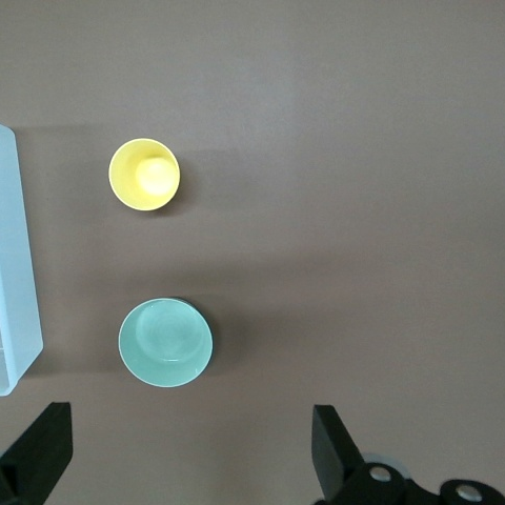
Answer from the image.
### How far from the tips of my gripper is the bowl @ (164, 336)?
41.5 centimeters

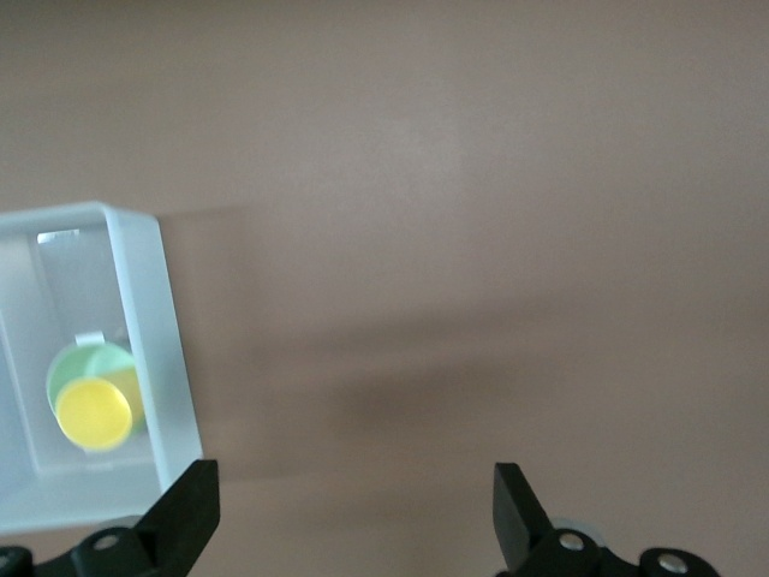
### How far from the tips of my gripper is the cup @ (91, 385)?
44.1 centimeters

